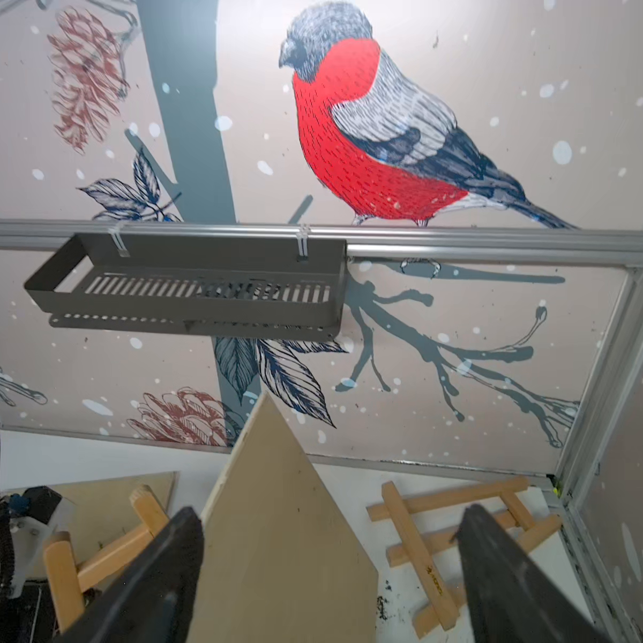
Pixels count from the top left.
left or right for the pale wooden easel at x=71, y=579 Left.
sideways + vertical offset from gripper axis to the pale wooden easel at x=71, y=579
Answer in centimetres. Left: 23.5 centimetres, down: 25.3 centimetres.
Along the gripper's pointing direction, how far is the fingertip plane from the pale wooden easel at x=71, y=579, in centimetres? ~12.7 centimetres.
